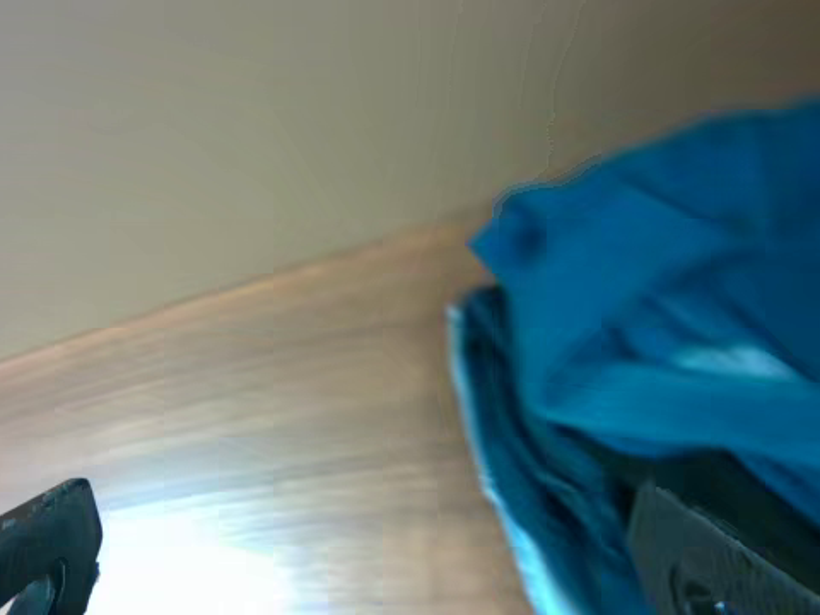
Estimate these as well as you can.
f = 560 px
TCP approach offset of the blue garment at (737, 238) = 177 millimeters
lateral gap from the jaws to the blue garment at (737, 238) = Right: 168 millimeters
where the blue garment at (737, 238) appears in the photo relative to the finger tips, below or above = Above
